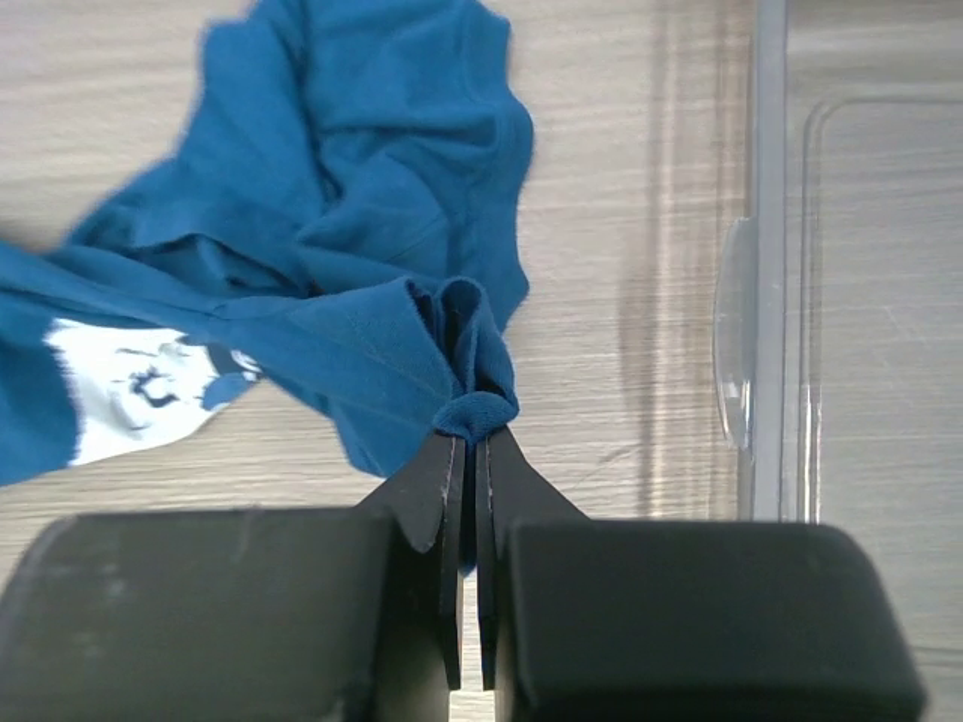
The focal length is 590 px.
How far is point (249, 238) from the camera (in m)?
0.304
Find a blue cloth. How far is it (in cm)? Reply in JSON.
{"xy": [319, 241], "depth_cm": 28.3}
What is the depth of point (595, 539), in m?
0.037
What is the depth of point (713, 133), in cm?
32.5
